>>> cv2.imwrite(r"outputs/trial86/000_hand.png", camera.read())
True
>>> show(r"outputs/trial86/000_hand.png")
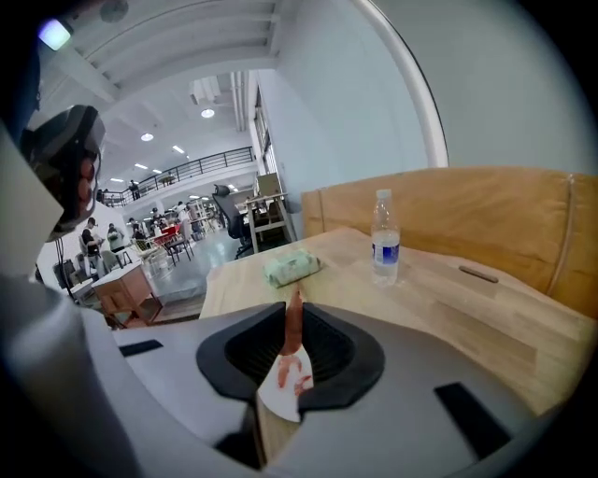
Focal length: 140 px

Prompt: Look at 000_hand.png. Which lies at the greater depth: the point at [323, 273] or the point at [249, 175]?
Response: the point at [249, 175]

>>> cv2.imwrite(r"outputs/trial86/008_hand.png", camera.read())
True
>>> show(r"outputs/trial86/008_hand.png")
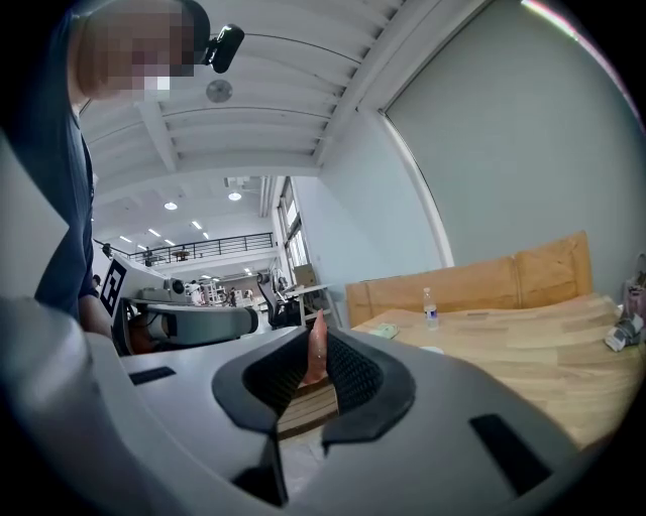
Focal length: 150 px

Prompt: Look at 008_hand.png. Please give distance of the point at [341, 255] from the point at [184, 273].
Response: about 7.62 meters

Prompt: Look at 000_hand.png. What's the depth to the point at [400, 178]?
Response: about 0.45 meters

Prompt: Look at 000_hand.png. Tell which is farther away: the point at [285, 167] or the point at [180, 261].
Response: the point at [180, 261]

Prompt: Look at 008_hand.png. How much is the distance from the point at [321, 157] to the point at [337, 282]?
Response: about 1.83 meters

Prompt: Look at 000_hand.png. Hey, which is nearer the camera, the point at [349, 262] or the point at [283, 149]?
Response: the point at [349, 262]

